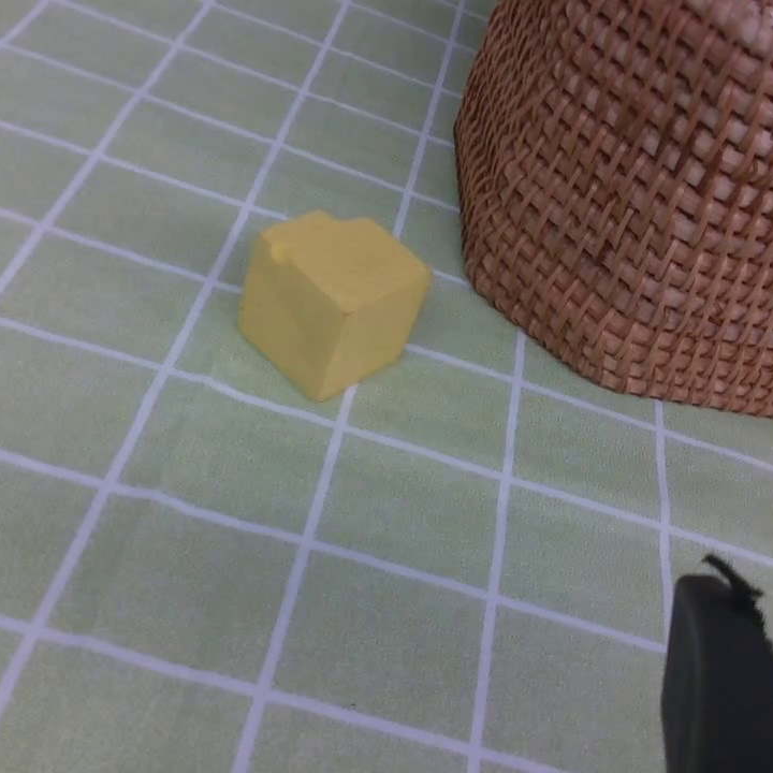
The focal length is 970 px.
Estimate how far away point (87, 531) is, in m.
0.220
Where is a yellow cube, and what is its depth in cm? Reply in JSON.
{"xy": [336, 286], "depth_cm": 24.6}
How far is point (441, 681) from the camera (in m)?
0.223
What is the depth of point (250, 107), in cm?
35.3
